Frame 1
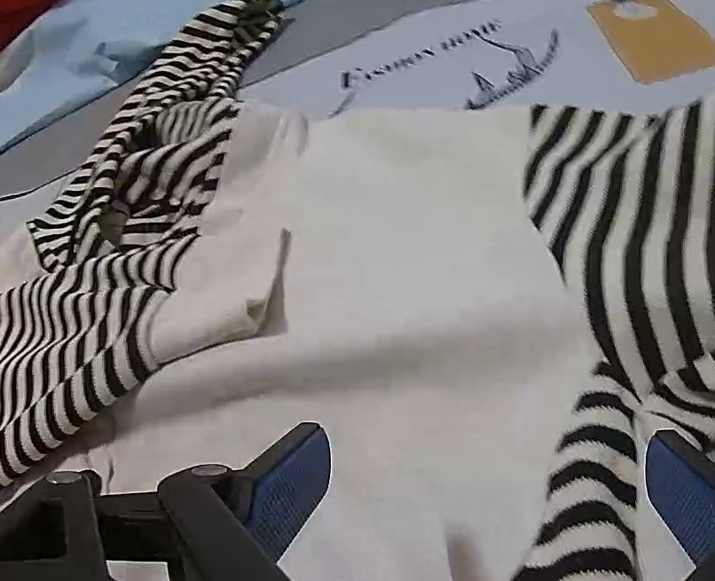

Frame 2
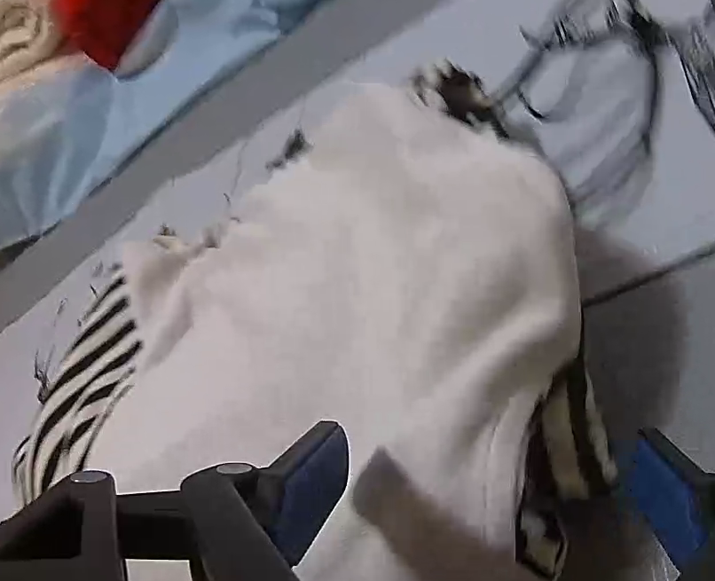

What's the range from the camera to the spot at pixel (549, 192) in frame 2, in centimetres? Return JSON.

{"value_cm": 20.4}

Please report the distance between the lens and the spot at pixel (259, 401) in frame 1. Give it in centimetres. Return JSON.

{"value_cm": 28.9}

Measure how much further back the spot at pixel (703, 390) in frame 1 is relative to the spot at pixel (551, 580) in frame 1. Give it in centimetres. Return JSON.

{"value_cm": 3.8}

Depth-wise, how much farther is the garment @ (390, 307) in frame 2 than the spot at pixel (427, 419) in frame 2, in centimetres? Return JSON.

{"value_cm": 3.8}

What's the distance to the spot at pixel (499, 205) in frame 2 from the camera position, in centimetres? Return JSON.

{"value_cm": 20.5}

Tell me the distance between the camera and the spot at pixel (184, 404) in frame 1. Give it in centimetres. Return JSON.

{"value_cm": 30.7}

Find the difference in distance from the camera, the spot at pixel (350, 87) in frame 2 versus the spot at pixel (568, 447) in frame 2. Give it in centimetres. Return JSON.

{"value_cm": 33.1}

